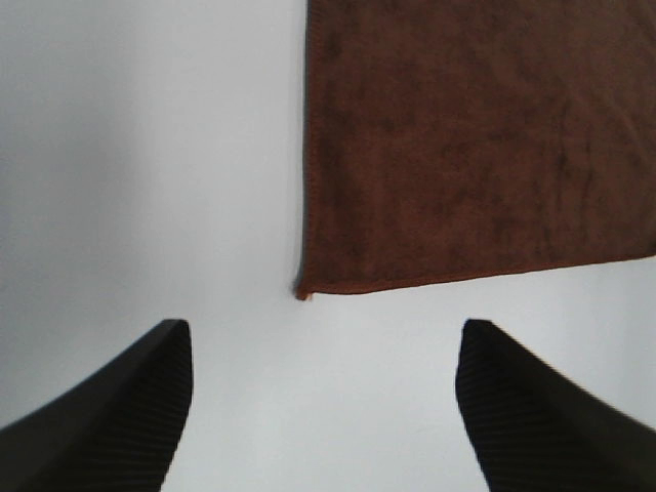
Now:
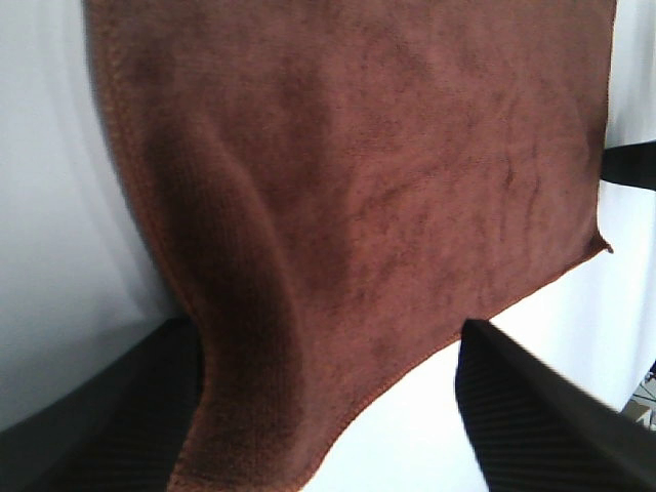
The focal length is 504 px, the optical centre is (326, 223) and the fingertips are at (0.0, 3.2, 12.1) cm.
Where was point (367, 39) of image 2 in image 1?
[448, 47]
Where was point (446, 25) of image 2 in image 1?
[506, 45]
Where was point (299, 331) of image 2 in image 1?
[397, 213]
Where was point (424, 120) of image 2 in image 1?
[490, 103]
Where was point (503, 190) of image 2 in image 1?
[558, 169]
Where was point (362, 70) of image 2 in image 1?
[445, 64]
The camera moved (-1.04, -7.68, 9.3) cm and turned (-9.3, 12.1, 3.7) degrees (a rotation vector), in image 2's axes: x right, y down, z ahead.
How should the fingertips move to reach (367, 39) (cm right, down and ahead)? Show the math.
Same point in image 1: (448, 47)
Lens distortion: small
Without the rotation = (448, 47) rotated by (9.3, -12.1, -3.7) degrees = (329, -50)
Parallax in y = -50 − 39 = -89 px
Pixels from centre = -50 − 223 = -273 px
Depth = (focal length × move down − pixels from centre × move ahead) ÷ parallax = (504 × (-7.68) − (-273) × 9.3) ÷ (-89) = (-3870.72 − (-2538.9)) ÷ (-89) = -1331.82 ÷ (-89) = 15.0 cm
Right of the camera = (x − centre x) × depth ÷ focal length = (367 − 326) × 15.0 ÷ 504 = 1.2 cm
Down from the camera = (y − centre y) × depth ÷ focal length = (39 − 223) × 15.0 ÷ 504 = -5.5 cm
Offset = (right, down, depth) − fingertips = (1.2, -5.5, 15.0) − (0.0, 3.2, 12.1) = (1.2, -8.7, 2.9) cm
Between the fingers? no
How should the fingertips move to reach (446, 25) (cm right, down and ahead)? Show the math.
Same point in image 1: (506, 45)
Lens distortion: small
Without the rotation = (506, 45) rotated by (9.3, -12.1, -3.7) degrees = (387, -50)
Parallax in y = -50 − 25 = -75 px
Pixels from centre = -50 − 223 = -273 px
Depth = (focal length × move down − pixels from centre × move ahead) ÷ parallax = (504 × (-7.68) − (-273) × 9.3) ÷ (-75) = (-3870.72 − (-2538.9)) ÷ (-75) = -1331.82 ÷ (-75) = 17.8 cm
Right of the camera = (x − centre x) × depth ÷ focal length = (446 − 326) × 17.8 ÷ 504 = 4.2 cm
Down from the camera = (y − centre y) × depth ÷ focal length = (25 − 223) × 17.8 ÷ 504 = -7.0 cm
Offset = (right, down, depth) − fingertips = (4.2, -7.0, 17.8) − (0.0, 3.2, 12.1) = (4.2, -10.2, 5.7) cm
Between the fingers? no
